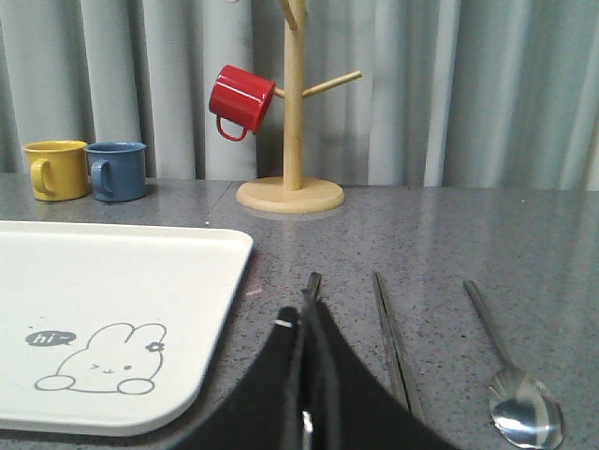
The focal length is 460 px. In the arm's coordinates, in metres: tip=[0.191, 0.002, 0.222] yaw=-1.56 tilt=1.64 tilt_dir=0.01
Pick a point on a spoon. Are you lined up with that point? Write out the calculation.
Spoon: at (512, 384)
Going straight down, the gripper lands: below the image
Gap right in the image ≈ 0.116 m
Gap up in the image ≈ 0.130 m
Image right, in the arm's axes = (cos(yaw), sin(yaw)) = (cos(-1.56), sin(-1.56)) = (0.011, -1.000)
Image up, in the arm's axes = (-sin(yaw), cos(yaw)) = (1.000, 0.011)
Move = gap right · image right + gap up · image up = 0.116 · (0.011, -1.000) + 0.130 · (1.000, 0.011) = (0.131, -0.115) m
Target = tip + move = (0.191, 0.002) + (0.131, -0.115) = (0.322, -0.113) m
Distance to move = √(0.131² + (-0.115)²) = 0.174 m
Lined up (within 0.02 m)? 0.174 ≥ 0.02, so no
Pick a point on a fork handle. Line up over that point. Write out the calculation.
Fork handle: at (314, 281)
Going straight down, the gripper lands: below the image
Gap right in the image ≈ 0.005 m
Gap up in the image ≈ 0.255 m
Image right, in the arm's axes = (cos(yaw), sin(yaw)) = (cos(-1.56), sin(-1.56)) = (0.011, -1.000)
Image up, in the arm's axes = (-sin(yaw), cos(yaw)) = (1.000, 0.011)
Move = gap right · image right + gap up · image up = 0.005 · (0.011, -1.000) + 0.255 · (1.000, 0.011) = (0.255, -0.002) m
Target = tip + move = (0.191, 0.002) + (0.255, -0.002) = (0.446, 0.000) m
Distance to move = √(0.255² + (-0.002)²) = 0.255 m
Lined up before moving (within 0.02 m)? 0.255 ≥ 0.02, so no
